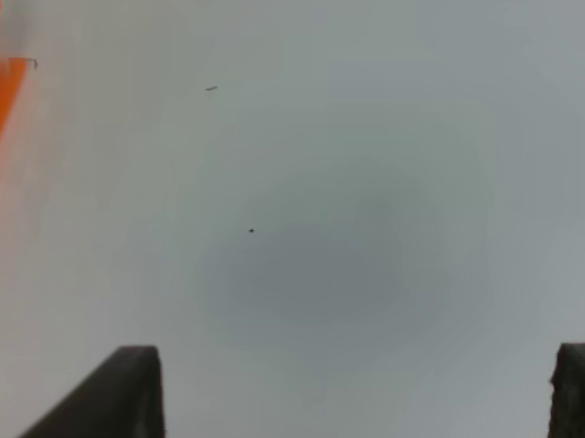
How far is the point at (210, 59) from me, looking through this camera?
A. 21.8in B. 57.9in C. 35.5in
A

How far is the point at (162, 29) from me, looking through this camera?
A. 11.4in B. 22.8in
B

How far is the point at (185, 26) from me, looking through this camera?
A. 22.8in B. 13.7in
A

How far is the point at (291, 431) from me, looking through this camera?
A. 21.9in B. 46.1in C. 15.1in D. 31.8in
C

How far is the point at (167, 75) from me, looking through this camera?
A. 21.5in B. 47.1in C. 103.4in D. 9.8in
A

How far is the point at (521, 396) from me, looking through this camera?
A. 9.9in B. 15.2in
B

